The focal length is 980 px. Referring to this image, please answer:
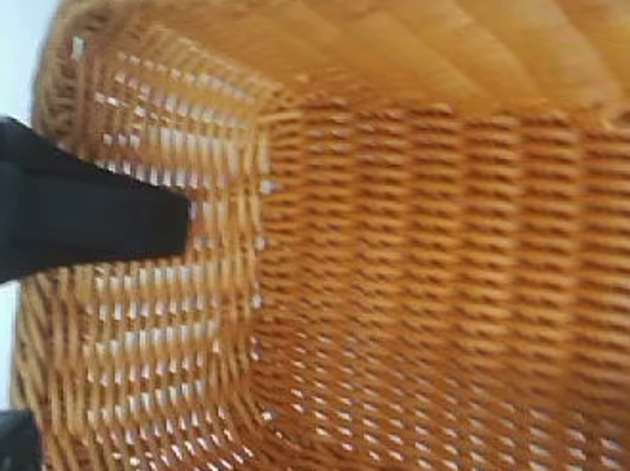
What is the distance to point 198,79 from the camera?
339mm

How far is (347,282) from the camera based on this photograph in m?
0.363

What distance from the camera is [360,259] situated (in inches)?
14.15

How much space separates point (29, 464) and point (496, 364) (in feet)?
0.731

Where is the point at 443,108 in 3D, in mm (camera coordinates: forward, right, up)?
(334, 44, 44)

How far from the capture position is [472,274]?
1.078 feet

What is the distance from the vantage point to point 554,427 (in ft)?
1.002

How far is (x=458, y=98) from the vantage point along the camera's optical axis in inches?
12.62

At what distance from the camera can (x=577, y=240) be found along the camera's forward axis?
30.1 centimetres

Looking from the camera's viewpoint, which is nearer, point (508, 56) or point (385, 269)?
point (508, 56)

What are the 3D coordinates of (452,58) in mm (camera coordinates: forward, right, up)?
(284, 40, 52)

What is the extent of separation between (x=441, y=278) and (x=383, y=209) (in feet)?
0.114

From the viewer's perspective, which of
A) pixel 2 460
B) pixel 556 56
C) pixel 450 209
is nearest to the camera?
pixel 2 460

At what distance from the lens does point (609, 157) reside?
294 millimetres

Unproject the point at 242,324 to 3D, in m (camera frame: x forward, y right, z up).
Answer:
(0.367, -0.027, -0.034)

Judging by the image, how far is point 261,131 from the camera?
0.366m

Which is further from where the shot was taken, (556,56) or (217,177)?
(217,177)

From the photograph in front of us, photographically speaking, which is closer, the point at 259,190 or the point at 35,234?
the point at 35,234

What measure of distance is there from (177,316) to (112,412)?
39mm

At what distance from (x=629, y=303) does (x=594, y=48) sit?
85 millimetres

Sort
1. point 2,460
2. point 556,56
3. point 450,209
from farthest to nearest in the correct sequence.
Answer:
1. point 450,209
2. point 556,56
3. point 2,460

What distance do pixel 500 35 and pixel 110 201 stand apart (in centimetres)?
12.2

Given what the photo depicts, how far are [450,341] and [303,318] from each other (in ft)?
0.208
